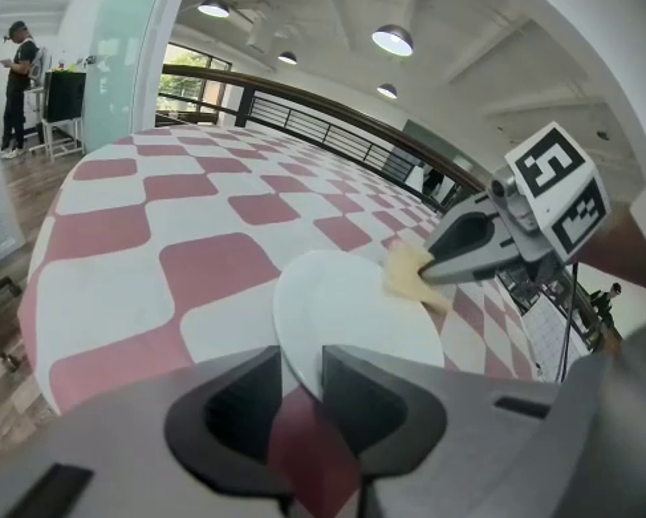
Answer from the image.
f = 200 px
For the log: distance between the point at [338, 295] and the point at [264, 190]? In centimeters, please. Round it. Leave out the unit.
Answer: 20
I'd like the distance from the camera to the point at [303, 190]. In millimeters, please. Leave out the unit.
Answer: 334
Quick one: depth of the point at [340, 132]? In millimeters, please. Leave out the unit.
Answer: 5530
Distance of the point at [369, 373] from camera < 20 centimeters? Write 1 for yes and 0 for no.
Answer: 1
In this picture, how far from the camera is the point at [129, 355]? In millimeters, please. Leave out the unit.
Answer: 74
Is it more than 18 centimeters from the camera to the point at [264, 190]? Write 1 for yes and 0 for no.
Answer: 1
